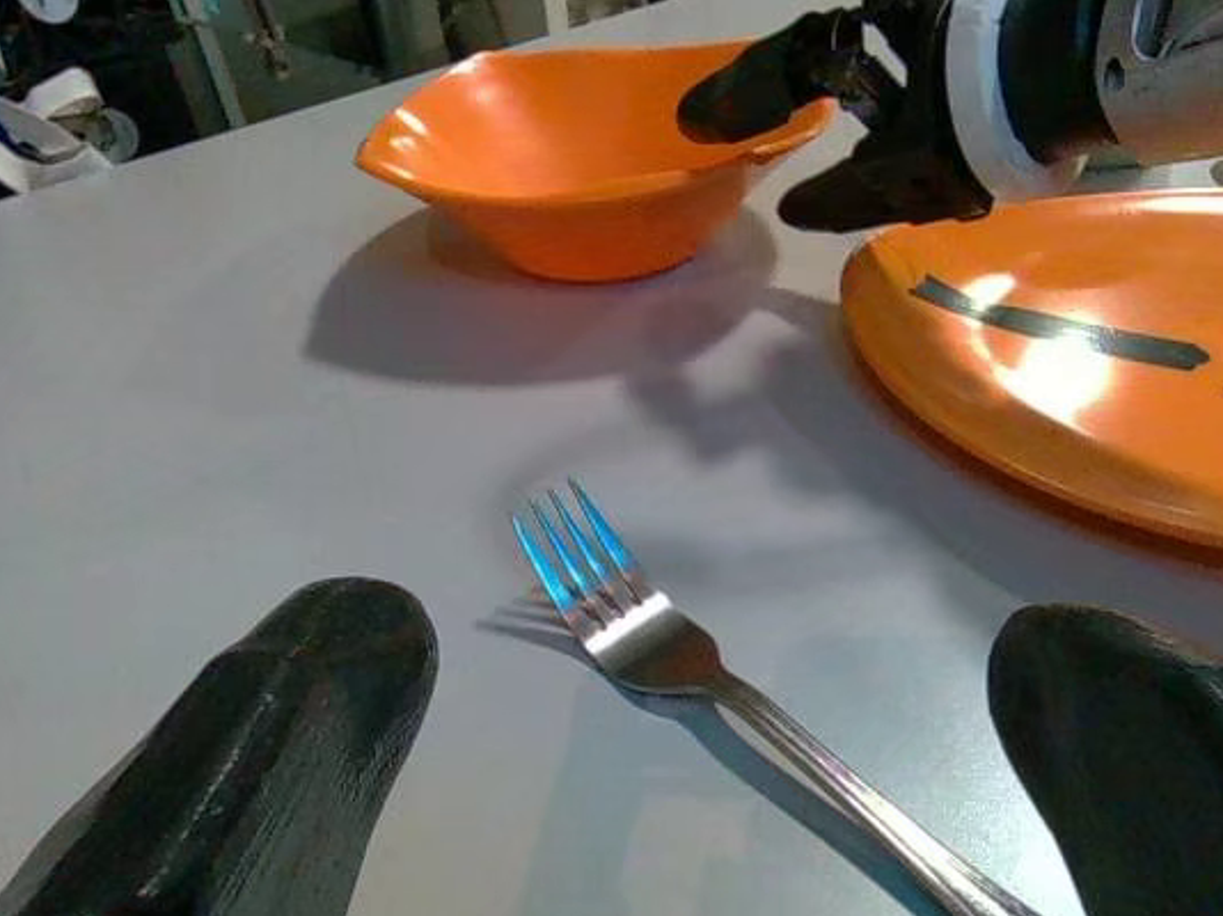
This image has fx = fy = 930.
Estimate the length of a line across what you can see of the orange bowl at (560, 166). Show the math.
True span: about 15.1 cm
Edges: (375, 175), (782, 156)
Span in pixels = sqrt((782 - 375)^2 + (175 - 156)^2) = 407 px
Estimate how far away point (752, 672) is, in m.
0.221
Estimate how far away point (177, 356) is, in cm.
37.0
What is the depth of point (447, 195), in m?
0.328
